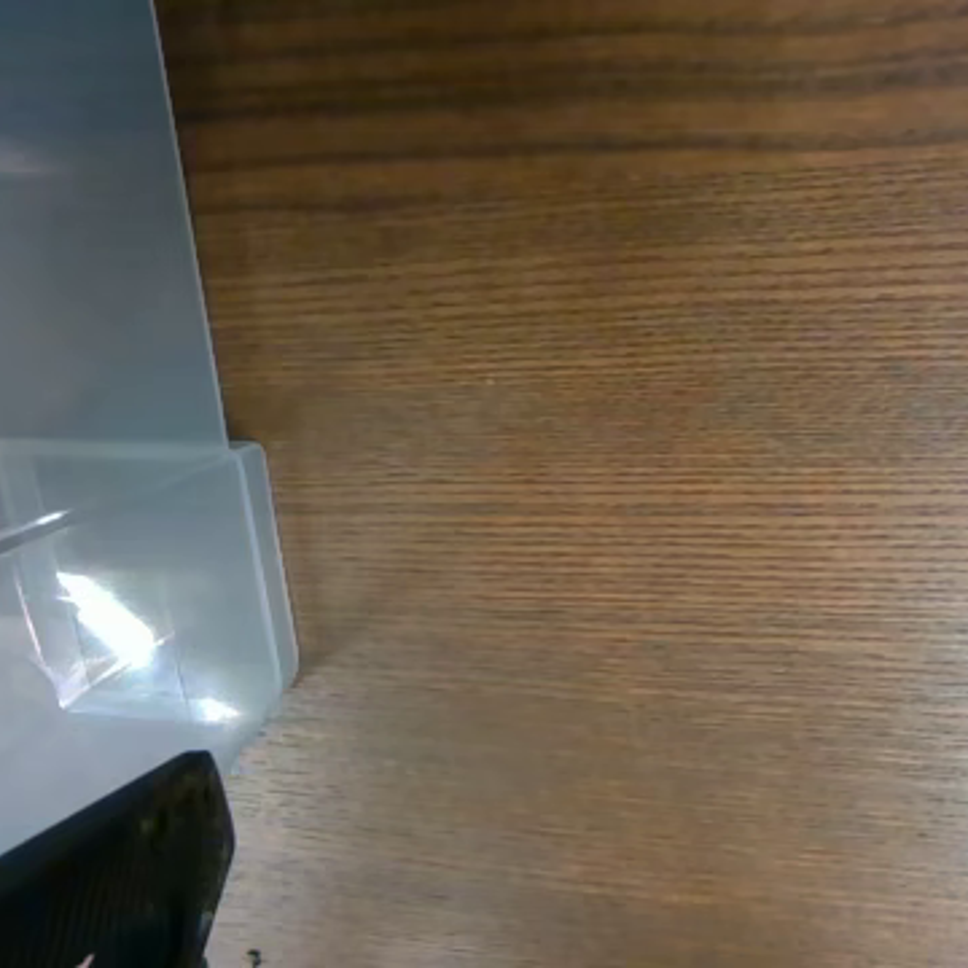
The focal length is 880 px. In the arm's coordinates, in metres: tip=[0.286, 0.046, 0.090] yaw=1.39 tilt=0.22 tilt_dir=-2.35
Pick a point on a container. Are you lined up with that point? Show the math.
Container: pixel (38, 582)
Going straight down, the gripper lands at: (706, 505)
Offset right in the image ≈ -0.178 m
Offset up in the image ≈ -0.034 m
Image right, in the arm's axes = (cos(yaw), sin(yaw)) = (cos(1.39), sin(1.39)) = (0.180, 0.984)
Image up, in the arm's axes = (-sin(yaw), cos(yaw)) = (-0.984, 0.180)
Move = offset right × image right + offset up × image up = -0.178 × (0.180, 0.984) + (-0.034) × (-0.984, 0.180) = (0.001, -0.181) m
New position = tip + move = (0.286, 0.046) + (0.001, -0.181) = (0.287, -0.135) m
Distance to move = √(0.001² + (-0.181)²) = 0.181 m
Lined up (within 0.02 m)? 0.181 ≥ 0.02, so no
